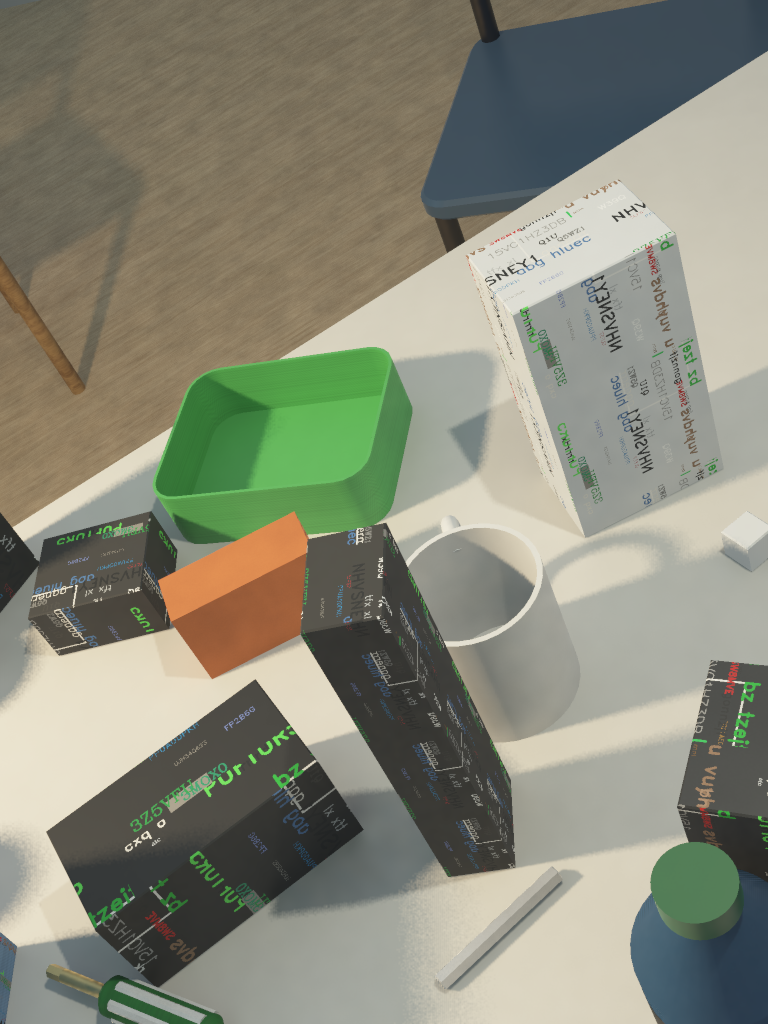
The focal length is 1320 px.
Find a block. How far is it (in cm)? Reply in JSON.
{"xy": [241, 596], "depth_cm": 77.5}
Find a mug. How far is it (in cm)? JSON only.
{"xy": [483, 598], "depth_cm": 74.2}
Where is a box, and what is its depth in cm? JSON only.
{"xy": [407, 697], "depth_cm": 55.5}
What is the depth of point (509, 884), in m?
0.656
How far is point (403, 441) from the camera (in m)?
0.892
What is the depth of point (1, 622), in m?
0.907
